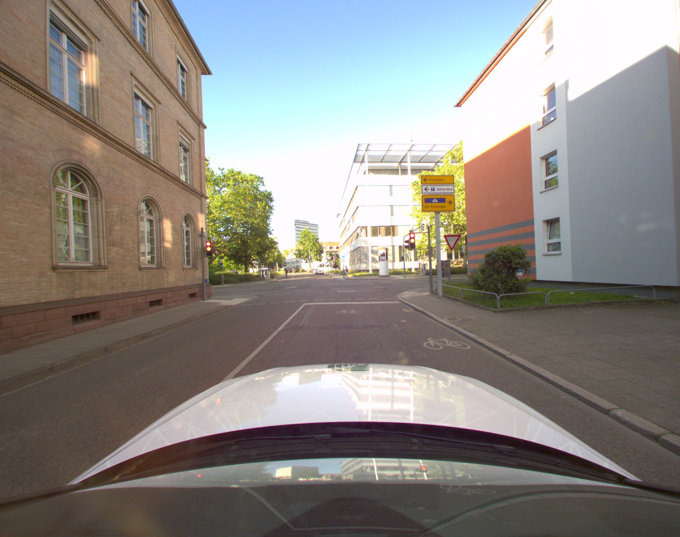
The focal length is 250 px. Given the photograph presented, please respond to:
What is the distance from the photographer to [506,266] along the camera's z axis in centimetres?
868

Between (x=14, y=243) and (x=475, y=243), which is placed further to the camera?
(x=475, y=243)

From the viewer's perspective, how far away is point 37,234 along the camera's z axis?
5.99 m

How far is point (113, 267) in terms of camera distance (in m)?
8.21

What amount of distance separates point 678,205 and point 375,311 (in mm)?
9173

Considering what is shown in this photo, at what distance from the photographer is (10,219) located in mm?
5456

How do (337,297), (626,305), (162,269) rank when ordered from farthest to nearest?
1. (337,297)
2. (162,269)
3. (626,305)

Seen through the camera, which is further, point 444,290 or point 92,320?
point 444,290

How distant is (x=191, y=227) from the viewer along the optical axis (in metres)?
13.7

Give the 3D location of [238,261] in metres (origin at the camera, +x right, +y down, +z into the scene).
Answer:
(-19.48, -1.05, 46.73)

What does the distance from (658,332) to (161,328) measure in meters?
11.4

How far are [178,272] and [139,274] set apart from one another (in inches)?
104

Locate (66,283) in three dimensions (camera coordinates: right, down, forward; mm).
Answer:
(-7254, 421, 6630)

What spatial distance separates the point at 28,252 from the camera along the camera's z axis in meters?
5.78

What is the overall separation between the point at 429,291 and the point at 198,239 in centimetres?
1315

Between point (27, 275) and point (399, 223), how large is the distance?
152 ft

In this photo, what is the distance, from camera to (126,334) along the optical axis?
21.6 feet

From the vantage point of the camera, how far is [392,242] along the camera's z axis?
47583mm

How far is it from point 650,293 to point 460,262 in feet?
124

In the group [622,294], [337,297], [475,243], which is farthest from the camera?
[475,243]

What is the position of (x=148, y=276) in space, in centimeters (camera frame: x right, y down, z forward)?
(-759, 36, 982)

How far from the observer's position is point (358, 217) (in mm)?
46990

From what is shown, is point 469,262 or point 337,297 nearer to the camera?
point 337,297
